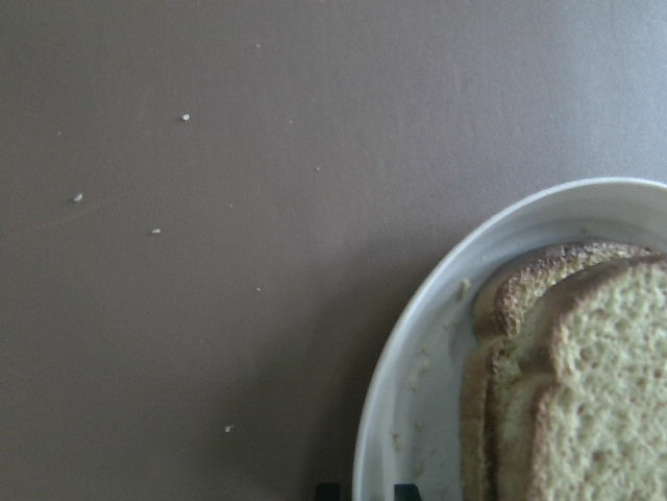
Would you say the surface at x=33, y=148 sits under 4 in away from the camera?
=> no
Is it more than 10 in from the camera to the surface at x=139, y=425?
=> no
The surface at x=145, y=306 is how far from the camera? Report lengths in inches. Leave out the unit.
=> 5.9
